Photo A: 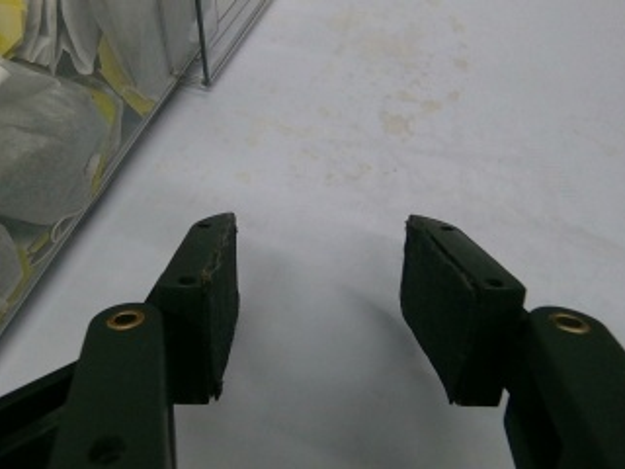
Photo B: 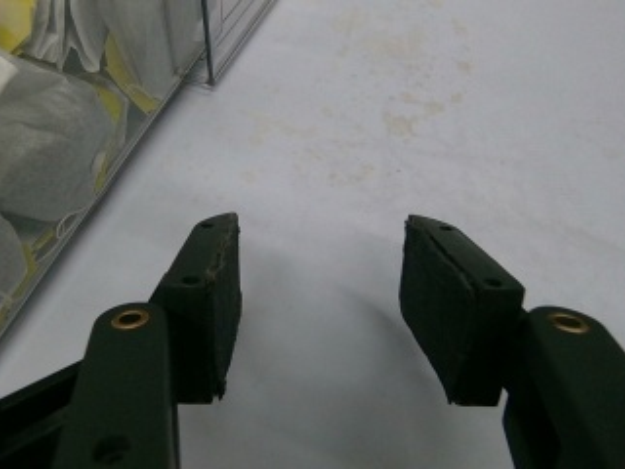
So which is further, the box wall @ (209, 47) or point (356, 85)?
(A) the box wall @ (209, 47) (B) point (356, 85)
B
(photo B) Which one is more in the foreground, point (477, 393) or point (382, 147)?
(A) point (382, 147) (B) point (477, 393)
B
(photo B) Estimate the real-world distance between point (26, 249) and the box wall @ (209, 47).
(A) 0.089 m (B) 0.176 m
A
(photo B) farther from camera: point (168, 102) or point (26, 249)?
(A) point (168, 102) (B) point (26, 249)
A
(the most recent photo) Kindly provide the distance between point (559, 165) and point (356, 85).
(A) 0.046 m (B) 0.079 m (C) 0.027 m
B
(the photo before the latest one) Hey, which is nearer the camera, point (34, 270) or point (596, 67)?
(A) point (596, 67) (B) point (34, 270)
B
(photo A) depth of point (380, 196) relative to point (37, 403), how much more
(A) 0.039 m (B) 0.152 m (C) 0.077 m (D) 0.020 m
C
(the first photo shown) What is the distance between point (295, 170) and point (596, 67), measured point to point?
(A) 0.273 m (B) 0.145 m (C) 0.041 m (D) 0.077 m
B
